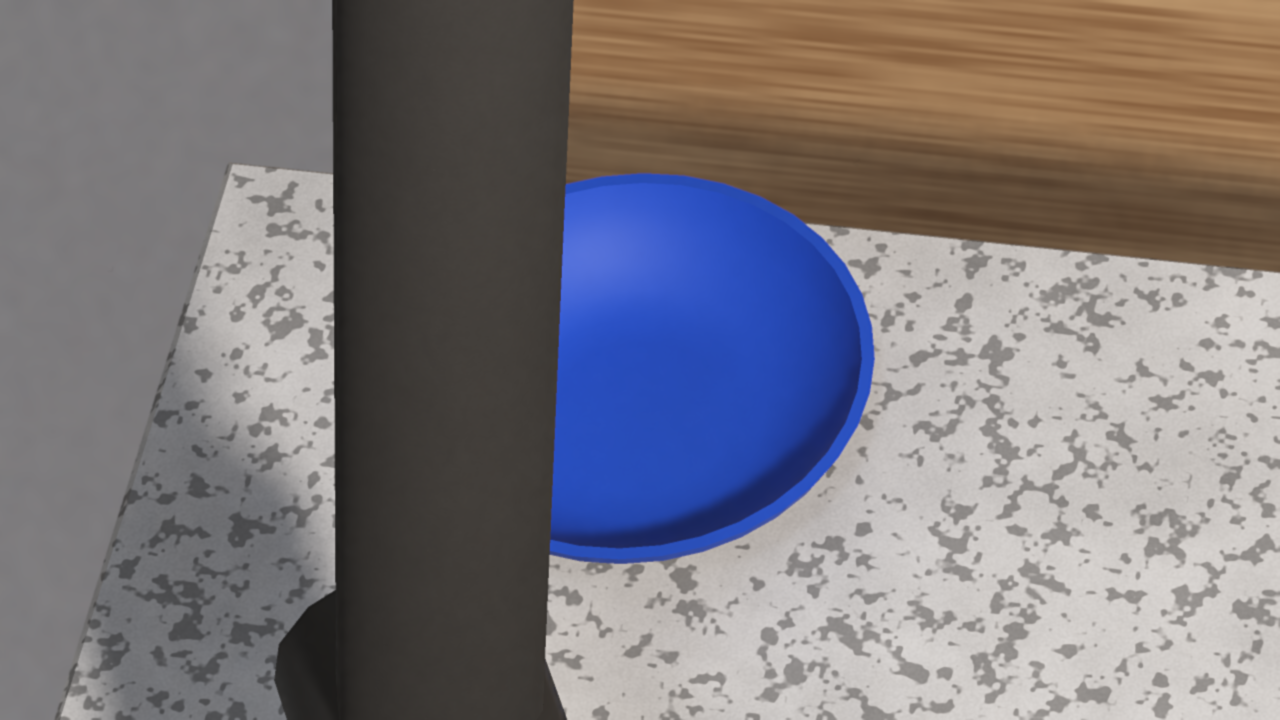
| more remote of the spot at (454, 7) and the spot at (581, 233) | The spot at (581, 233) |
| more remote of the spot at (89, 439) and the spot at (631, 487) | The spot at (89, 439) |
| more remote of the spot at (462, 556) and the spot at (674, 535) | The spot at (674, 535) |
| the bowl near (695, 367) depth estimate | 131 centimetres |
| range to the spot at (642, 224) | 132 centimetres |
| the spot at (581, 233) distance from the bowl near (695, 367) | 4 centimetres |
